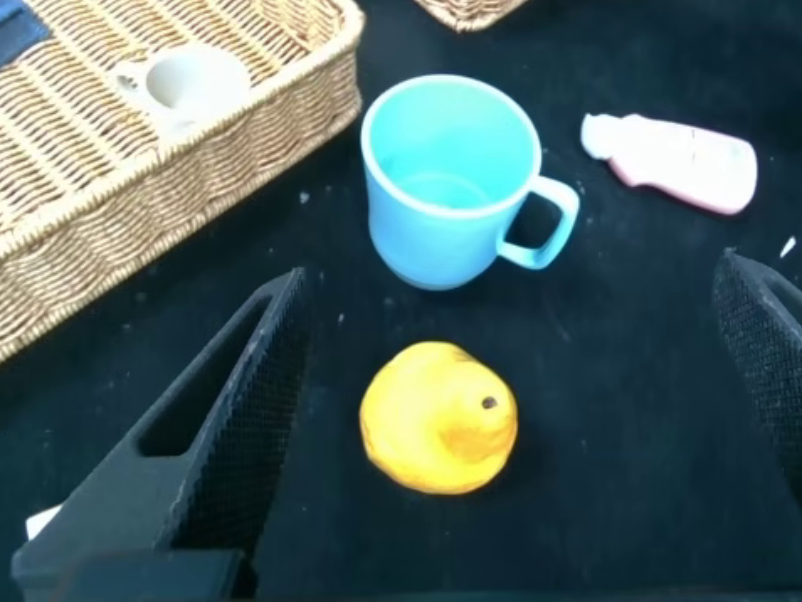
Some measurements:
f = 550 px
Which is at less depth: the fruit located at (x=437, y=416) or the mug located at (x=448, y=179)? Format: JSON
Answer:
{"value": "fruit"}
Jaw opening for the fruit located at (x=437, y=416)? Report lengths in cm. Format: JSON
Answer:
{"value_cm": 7.0}
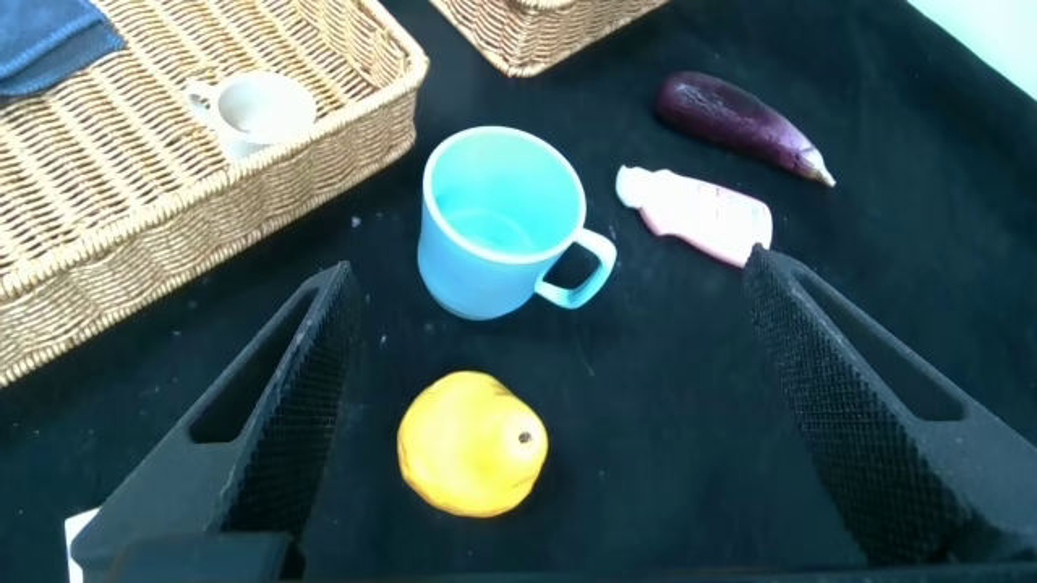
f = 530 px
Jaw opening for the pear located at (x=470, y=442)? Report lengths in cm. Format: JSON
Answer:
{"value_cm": 7.0}
